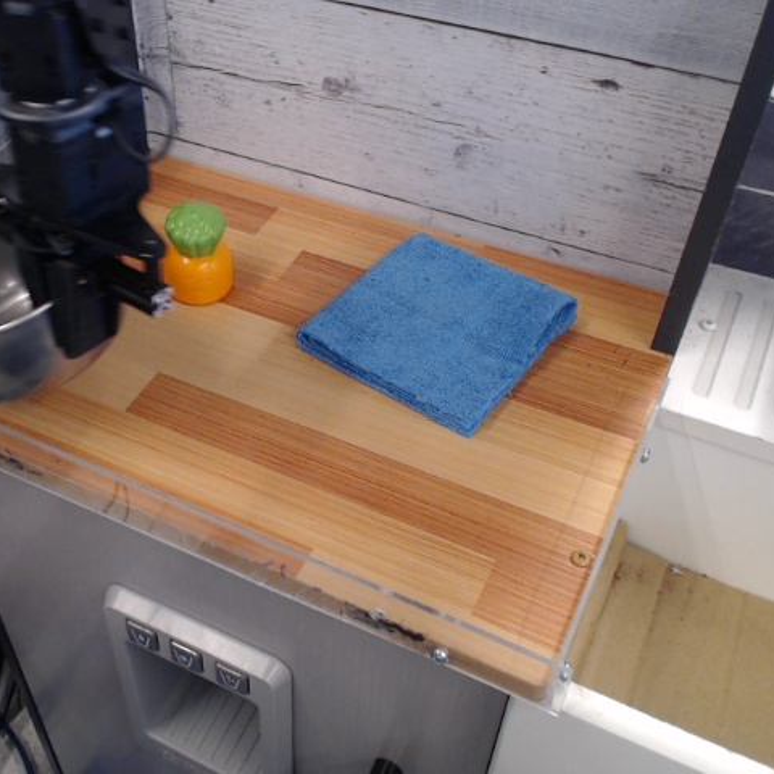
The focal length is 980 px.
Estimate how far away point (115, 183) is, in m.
0.375
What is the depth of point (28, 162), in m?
0.361
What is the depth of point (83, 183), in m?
0.362
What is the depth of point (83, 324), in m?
0.390
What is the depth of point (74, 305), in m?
0.383
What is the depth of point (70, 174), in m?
0.355
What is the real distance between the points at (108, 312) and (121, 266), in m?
0.037
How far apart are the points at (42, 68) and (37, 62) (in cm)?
0.3
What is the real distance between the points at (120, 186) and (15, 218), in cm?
5.5
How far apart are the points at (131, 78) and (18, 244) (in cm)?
7.9
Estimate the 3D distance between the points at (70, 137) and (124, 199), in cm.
3.9
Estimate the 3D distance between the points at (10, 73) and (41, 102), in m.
0.014
